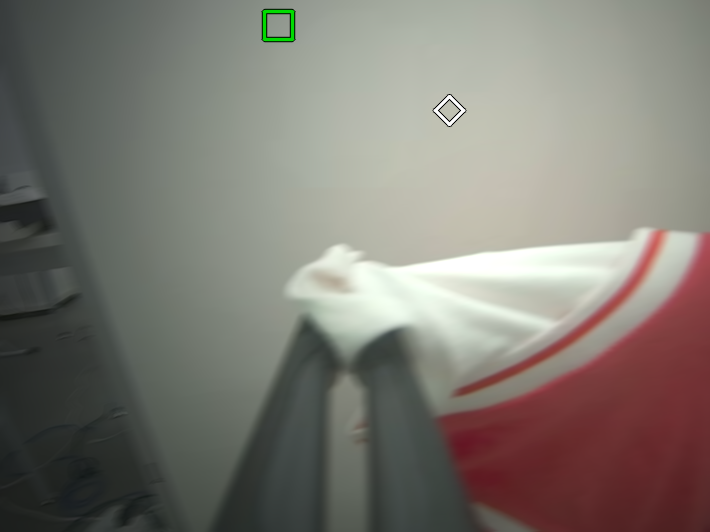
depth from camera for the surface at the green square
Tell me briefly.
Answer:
27.7 cm, roughly.
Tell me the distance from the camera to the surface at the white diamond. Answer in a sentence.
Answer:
The surface at the white diamond sits about 30.6 cm away.
